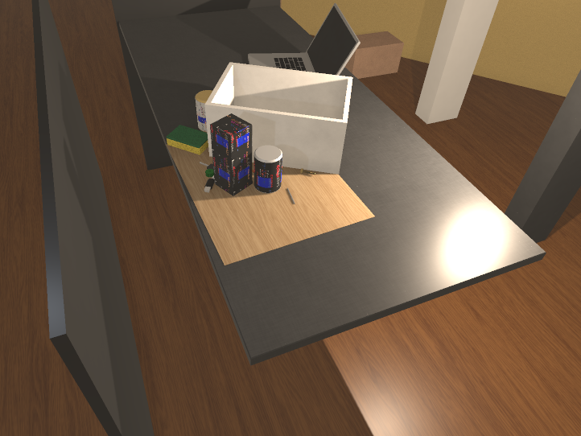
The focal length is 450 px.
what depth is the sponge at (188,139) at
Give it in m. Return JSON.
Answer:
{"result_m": 1.31}
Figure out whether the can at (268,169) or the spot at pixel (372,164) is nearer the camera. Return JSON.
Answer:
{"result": "can at (268,169)"}
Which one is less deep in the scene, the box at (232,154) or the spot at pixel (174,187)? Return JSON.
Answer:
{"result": "box at (232,154)"}
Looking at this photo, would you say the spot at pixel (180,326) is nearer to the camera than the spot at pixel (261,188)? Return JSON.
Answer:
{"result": false}
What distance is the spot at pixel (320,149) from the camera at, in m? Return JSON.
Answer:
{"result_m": 1.23}
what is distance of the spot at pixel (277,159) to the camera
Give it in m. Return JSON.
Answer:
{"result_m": 1.13}
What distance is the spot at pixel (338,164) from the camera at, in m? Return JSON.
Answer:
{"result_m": 1.25}
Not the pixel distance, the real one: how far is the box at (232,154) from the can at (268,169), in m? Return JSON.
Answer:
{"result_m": 0.10}
